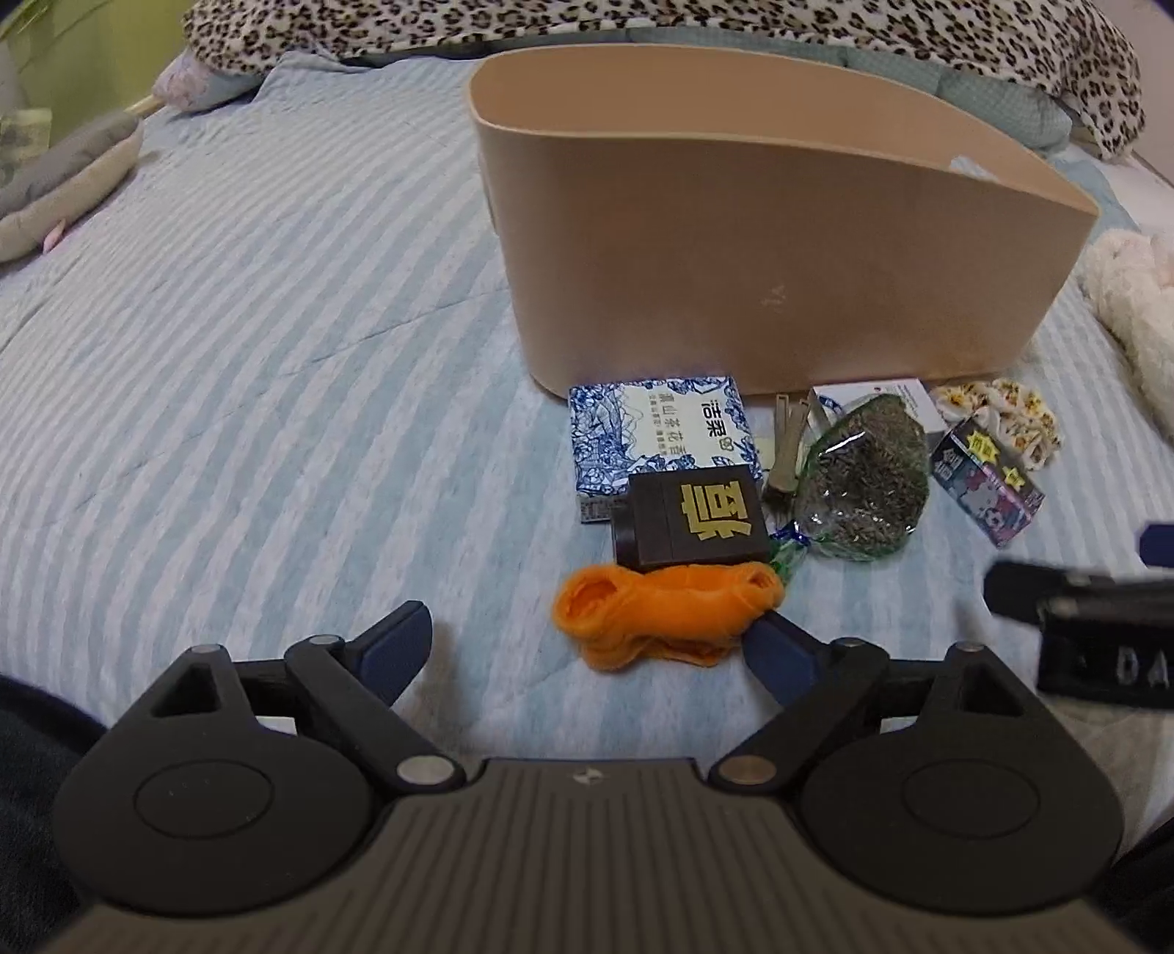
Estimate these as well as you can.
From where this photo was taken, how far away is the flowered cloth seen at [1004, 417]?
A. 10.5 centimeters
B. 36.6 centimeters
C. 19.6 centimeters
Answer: C
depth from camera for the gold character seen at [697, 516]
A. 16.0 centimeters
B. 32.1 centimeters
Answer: A
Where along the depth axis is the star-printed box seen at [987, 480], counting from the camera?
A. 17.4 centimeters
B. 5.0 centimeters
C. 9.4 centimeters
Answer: A
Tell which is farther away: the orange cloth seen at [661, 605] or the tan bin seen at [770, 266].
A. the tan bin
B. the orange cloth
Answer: A
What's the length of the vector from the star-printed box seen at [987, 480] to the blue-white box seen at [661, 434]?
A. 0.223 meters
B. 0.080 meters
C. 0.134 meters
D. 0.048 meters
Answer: C
